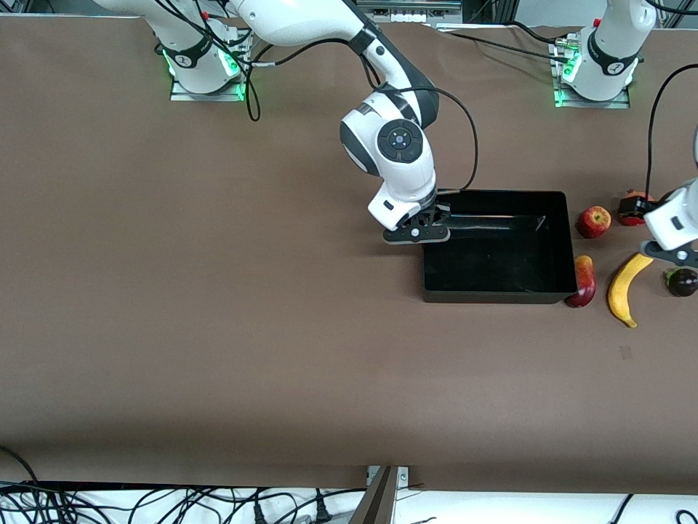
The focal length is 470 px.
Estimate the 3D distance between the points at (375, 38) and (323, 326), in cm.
60.6
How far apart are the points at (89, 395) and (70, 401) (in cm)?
4.0
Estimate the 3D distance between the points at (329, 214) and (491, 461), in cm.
66.1
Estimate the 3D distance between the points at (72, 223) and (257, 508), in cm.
79.9
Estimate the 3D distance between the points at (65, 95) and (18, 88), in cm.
12.5
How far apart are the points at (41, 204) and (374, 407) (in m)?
0.95
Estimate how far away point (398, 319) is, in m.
1.07
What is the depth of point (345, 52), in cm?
129.3
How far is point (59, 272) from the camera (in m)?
1.10
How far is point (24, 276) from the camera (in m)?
1.10
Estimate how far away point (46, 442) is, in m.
0.98
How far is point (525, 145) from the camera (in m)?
1.21
